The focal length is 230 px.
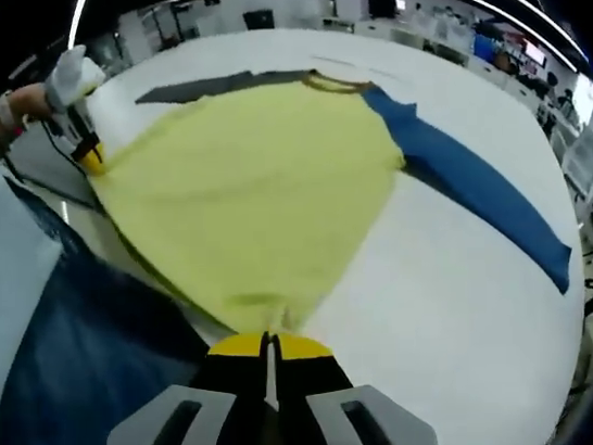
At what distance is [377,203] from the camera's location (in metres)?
0.196

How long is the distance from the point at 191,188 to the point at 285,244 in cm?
11.0

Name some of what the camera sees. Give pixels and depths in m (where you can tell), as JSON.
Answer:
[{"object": "brownish collar", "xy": [330, 83], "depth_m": 0.361}, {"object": "table", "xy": [450, 329], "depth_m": 0.130}, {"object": "grey sleeve", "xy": [205, 85], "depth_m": 0.422}, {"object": "blue sleeve", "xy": [482, 188]}]

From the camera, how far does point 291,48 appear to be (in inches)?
23.31

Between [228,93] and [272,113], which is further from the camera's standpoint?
[228,93]

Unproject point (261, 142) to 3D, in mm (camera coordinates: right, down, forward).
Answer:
(-40, -94, 256)

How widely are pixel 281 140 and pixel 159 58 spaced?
1.500 meters

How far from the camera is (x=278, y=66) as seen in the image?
45.8 cm

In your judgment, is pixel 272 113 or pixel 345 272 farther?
pixel 272 113

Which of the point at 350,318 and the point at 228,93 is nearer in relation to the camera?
the point at 350,318

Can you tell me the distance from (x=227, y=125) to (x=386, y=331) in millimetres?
301

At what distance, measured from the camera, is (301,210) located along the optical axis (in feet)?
0.632

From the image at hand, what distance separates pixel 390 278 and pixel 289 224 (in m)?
0.090

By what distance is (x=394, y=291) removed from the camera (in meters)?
0.152

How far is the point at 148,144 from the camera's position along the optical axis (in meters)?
0.282

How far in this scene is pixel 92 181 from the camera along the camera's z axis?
0.232 meters

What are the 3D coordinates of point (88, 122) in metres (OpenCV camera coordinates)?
(-0.322, -0.168, 0.226)

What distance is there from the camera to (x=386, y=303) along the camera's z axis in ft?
0.486
